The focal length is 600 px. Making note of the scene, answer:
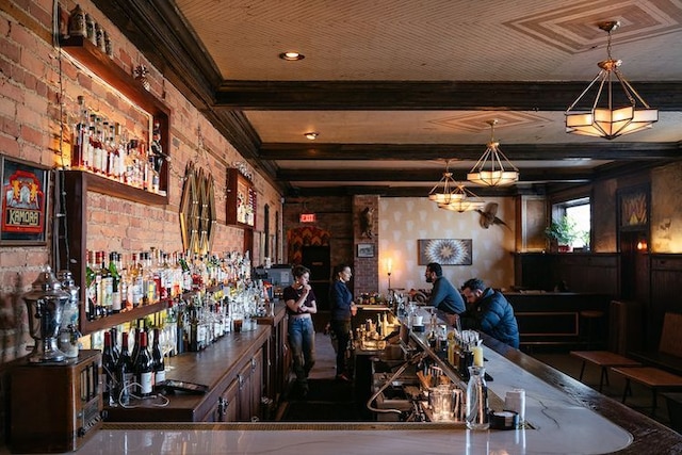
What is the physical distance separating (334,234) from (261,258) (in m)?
4.84

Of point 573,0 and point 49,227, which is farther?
point 573,0

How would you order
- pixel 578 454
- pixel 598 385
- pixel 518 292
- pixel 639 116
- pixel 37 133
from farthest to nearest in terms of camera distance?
1. pixel 518 292
2. pixel 598 385
3. pixel 639 116
4. pixel 37 133
5. pixel 578 454

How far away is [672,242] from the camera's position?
9.34m

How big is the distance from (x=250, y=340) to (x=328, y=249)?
1101cm

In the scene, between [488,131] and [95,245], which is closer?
[95,245]

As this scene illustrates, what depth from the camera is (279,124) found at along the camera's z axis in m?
7.42

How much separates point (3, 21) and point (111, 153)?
3.37 ft

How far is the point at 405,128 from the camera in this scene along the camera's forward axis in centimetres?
760

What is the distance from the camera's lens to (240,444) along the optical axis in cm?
218

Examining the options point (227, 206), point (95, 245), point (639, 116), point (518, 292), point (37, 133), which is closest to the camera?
point (37, 133)

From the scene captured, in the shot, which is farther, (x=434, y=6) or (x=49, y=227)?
(x=434, y=6)

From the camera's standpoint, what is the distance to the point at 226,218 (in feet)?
23.2

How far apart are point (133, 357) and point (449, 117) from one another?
4.79 metres

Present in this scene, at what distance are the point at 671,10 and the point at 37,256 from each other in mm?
3887

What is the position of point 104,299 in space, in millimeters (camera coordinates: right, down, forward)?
(-1201, 369, 3072)

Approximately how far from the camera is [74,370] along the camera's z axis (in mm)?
2152

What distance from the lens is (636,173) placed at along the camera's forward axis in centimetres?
1043

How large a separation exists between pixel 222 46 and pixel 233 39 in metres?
0.17

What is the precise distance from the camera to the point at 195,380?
3273 millimetres

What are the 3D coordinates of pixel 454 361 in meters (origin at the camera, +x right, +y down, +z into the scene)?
(0.67, 0.79, 3.55)

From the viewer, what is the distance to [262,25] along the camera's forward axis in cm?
403

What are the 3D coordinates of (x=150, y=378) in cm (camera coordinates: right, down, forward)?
(-93, 74, 296)
